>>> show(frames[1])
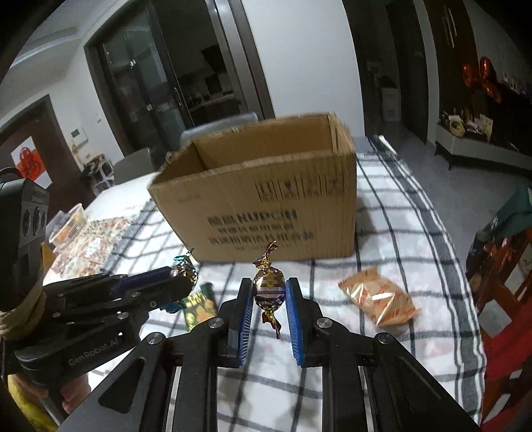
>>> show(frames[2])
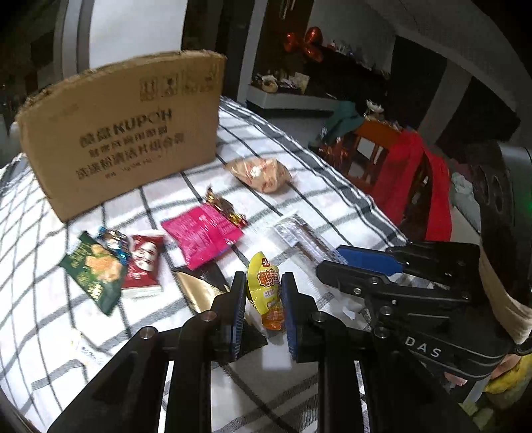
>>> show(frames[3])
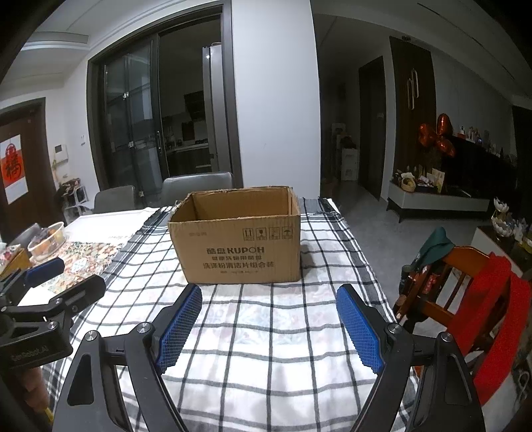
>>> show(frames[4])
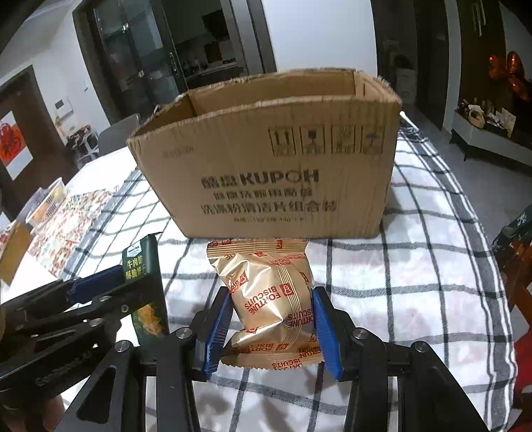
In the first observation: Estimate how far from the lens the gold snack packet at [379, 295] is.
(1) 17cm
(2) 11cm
(1)
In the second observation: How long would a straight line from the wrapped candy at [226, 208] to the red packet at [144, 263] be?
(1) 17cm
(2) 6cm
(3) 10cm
(3)
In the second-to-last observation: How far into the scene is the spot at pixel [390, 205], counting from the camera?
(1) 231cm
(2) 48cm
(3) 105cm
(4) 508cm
(1)
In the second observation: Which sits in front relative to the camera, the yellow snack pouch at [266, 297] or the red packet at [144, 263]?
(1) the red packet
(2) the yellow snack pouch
(2)
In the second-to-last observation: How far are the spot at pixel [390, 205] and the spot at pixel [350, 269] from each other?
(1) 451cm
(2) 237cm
(2)
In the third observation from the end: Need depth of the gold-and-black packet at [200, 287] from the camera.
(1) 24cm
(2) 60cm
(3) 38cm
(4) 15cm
(4)
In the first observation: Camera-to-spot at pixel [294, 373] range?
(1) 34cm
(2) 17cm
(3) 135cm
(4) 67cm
(2)
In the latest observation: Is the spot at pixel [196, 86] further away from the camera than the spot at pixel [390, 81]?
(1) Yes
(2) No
(1)
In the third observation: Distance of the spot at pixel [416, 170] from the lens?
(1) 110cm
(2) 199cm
(2)
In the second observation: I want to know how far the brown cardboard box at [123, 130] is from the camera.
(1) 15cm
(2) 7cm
(1)
